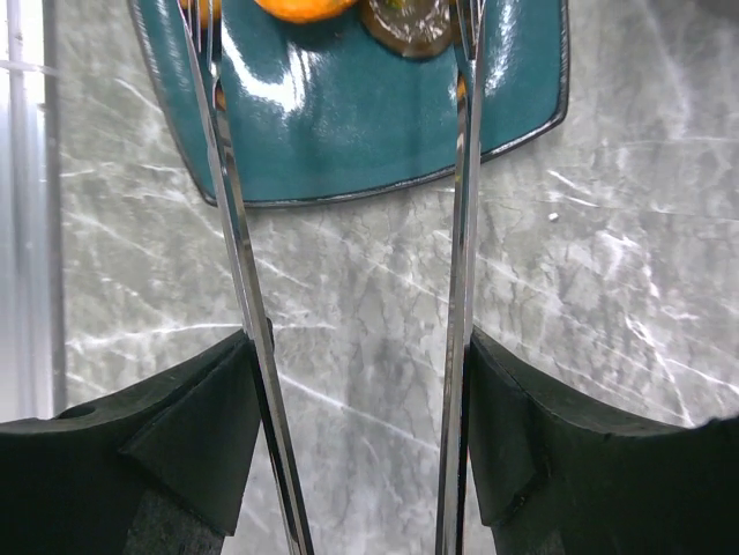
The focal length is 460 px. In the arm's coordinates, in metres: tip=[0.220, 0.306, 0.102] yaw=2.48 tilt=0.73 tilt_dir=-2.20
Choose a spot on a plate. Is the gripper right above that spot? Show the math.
Plate: at (346, 116)
Spot straight below the gripper: (374, 285)
Offset right in the picture ~ -0.012 m
Offset up in the picture ~ 0.082 m
Picture right, in the arm's axes = (cos(yaw), sin(yaw)) = (cos(2.48), sin(2.48)) = (-0.789, 0.614)
Picture up, in the arm's axes = (-sin(yaw), cos(yaw)) = (-0.614, -0.789)
Move = offset right * picture right + offset up * picture up = -0.012 * (-0.789, 0.614) + 0.082 * (-0.614, -0.789) = (-0.041, -0.072) m
Goal = tip + move = (0.220, 0.306) + (-0.041, -0.072) = (0.179, 0.234) m
Distance to move = sqrt((-0.041)**2 + (-0.072)**2) = 0.083 m
Lined up (within 0.02 m)? 0.083 >= 0.02, so no
